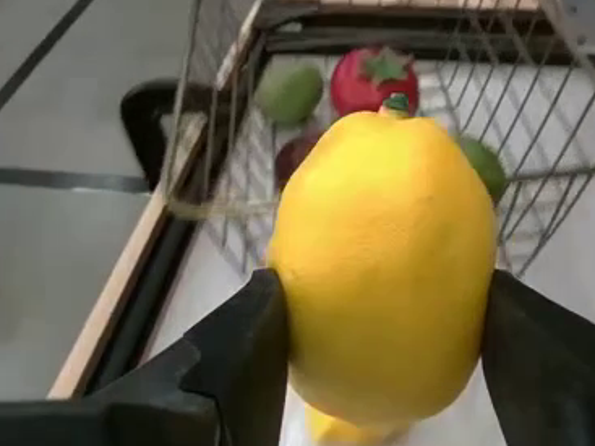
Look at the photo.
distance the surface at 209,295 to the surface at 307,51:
269 mm
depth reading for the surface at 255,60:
487 mm
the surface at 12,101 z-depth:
1940 mm
